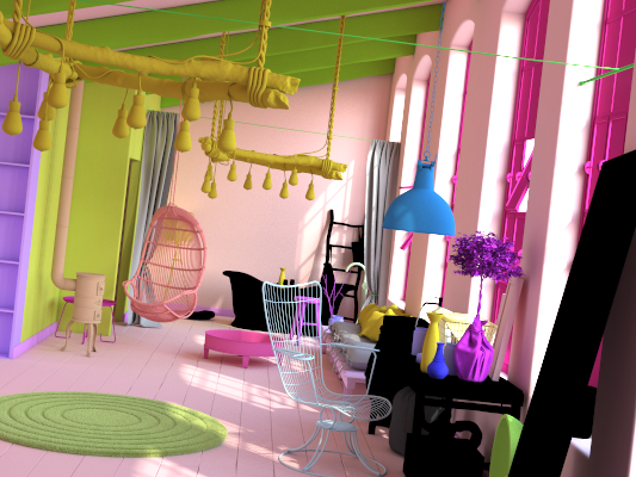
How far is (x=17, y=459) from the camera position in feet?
21.8

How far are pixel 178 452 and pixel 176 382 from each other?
2736 mm

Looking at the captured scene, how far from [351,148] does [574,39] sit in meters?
9.23

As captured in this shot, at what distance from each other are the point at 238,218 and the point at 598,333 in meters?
11.4

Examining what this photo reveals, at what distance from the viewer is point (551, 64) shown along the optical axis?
6815 mm

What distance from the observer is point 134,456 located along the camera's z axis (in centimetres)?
704

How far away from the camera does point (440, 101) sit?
11.0 meters

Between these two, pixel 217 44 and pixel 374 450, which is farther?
pixel 217 44

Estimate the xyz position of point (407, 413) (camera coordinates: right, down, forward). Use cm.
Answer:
(67, 131, 798)

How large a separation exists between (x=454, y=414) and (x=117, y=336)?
506 centimetres

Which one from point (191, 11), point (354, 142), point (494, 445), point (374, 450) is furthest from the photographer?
point (354, 142)

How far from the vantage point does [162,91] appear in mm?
6162

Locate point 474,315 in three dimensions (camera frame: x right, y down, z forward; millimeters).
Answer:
(1261, 620, 8620)

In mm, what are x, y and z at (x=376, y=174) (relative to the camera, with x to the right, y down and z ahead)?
(757, -832, 13774)

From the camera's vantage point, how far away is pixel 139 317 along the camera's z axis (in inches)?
533

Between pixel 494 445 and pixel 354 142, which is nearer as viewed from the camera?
pixel 494 445

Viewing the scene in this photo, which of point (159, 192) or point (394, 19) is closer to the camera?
point (394, 19)

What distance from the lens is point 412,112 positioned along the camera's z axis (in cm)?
1345

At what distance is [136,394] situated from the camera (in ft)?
30.1

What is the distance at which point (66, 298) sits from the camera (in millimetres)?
11880

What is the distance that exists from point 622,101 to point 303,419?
412 cm

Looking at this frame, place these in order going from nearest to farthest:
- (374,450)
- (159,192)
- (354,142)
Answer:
(374,450), (159,192), (354,142)

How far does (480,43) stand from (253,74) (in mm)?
4310
